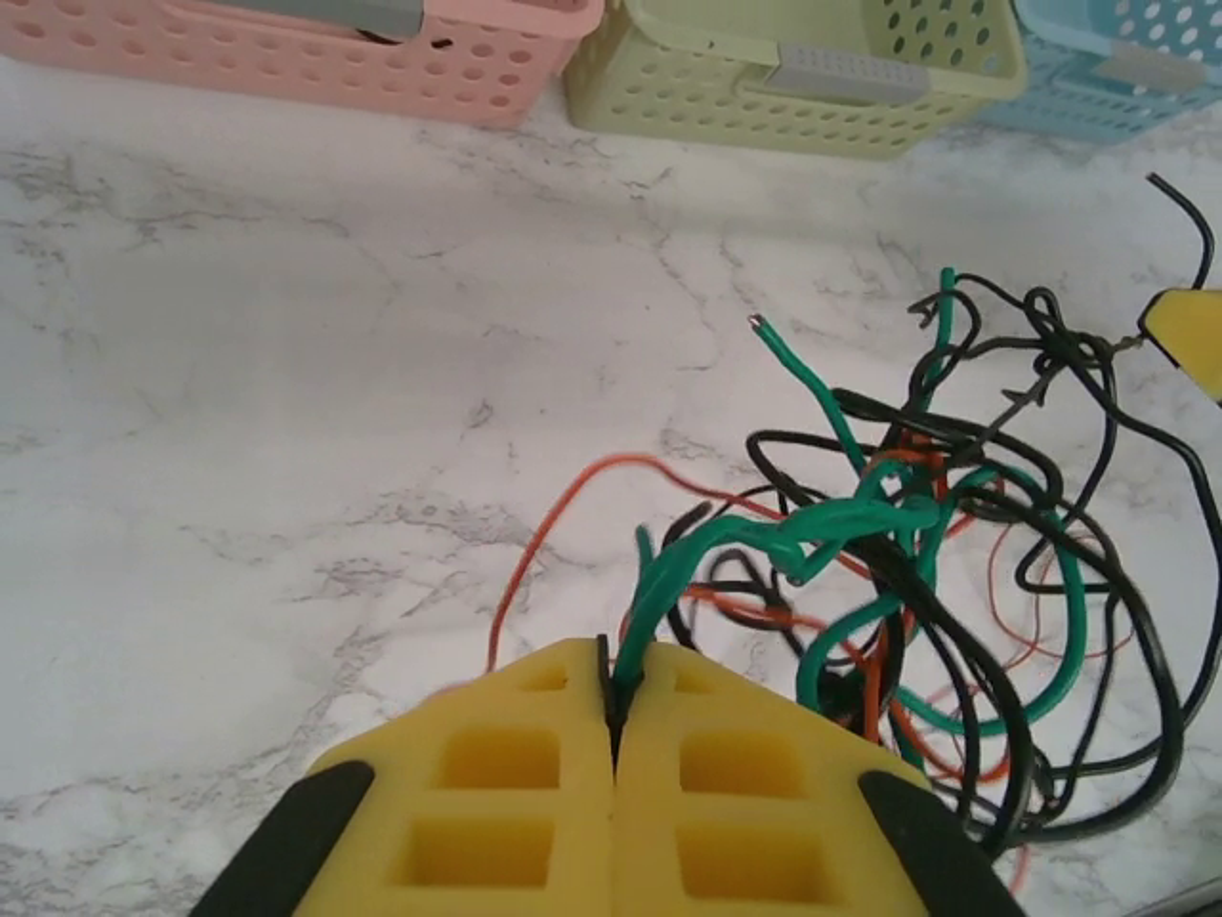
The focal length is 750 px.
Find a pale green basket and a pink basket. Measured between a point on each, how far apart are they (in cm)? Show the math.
Pale green basket: pixel (875, 75), depth ≈ 30.8 cm
Pink basket: pixel (478, 65), depth ≈ 28.3 cm
Offset in the image plane ≈ 16.1 cm
Depth offset = 30.8 - 28.3 = 2.5 cm
Straight-line distance = √(offset in the image plane² + depth offset²) = √(16.1² + 2.5²) = 16.3 cm
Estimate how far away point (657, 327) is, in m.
0.345
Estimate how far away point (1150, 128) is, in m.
0.477
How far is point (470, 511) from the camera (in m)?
0.299
